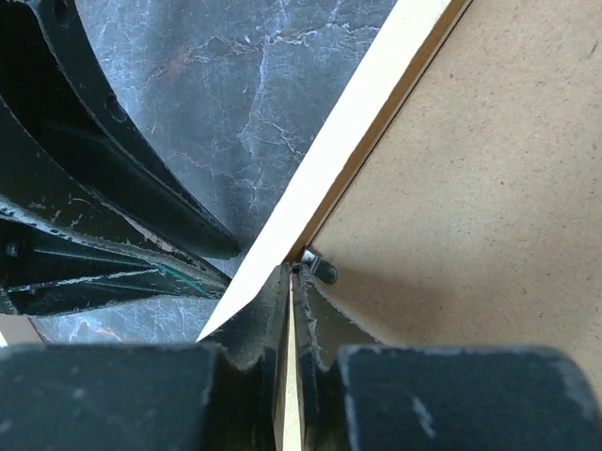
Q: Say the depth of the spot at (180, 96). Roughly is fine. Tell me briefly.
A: I'd say 8 in.
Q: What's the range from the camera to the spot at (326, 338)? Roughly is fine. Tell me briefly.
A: The depth is 3 in.
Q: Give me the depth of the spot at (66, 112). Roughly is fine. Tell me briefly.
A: Around 5 in.
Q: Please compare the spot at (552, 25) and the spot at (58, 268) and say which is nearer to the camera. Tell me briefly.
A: The spot at (552, 25) is nearer.
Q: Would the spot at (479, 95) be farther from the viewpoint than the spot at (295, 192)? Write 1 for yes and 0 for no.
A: 0
